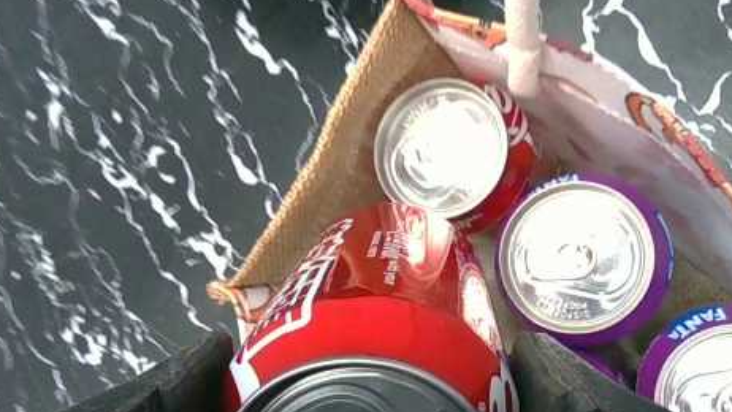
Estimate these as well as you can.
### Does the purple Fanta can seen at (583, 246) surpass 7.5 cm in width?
no

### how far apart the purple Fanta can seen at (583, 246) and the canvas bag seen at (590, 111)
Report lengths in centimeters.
Roughly 4.8 cm.

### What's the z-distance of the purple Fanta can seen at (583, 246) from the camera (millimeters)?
Close to 218 mm.

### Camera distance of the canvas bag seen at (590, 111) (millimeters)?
Around 219 mm.

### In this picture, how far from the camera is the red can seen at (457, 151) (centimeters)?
I'd say 23.3 cm.

